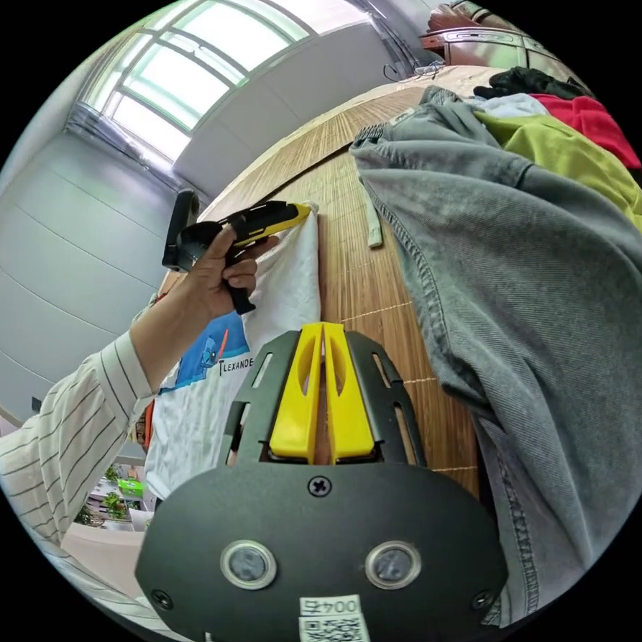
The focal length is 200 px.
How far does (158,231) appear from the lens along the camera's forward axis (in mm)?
1597

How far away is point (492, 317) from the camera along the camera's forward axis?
0.082 metres

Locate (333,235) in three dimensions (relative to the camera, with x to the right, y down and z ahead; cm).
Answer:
(1.8, -12.2, 27.2)

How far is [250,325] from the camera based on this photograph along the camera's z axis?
10.76 inches

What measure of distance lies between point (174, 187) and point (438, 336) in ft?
8.857

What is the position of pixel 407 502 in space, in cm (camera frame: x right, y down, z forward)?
(2.3, 4.7, 3.6)

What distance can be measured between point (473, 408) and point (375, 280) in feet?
0.494

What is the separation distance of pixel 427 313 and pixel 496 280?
4.9cm

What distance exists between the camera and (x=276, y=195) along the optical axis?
0.478 m

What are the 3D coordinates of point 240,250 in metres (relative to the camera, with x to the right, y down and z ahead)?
(-0.104, -0.092, 0.240)

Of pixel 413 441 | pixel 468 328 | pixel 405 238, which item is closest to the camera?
pixel 413 441

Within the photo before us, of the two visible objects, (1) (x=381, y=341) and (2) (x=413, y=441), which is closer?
(2) (x=413, y=441)

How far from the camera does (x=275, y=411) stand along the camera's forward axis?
0.224ft

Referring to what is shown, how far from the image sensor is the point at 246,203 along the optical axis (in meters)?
0.600

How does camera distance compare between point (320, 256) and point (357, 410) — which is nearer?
point (357, 410)

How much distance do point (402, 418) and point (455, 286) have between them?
0.297ft

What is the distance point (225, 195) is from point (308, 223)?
1166mm

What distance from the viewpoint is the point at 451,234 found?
102 millimetres

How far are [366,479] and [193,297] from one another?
0.234m

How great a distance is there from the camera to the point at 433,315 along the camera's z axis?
0.113 m

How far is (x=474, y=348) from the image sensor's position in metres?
0.077

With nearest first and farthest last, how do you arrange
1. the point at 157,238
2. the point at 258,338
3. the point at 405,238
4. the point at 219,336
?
1. the point at 405,238
2. the point at 258,338
3. the point at 219,336
4. the point at 157,238
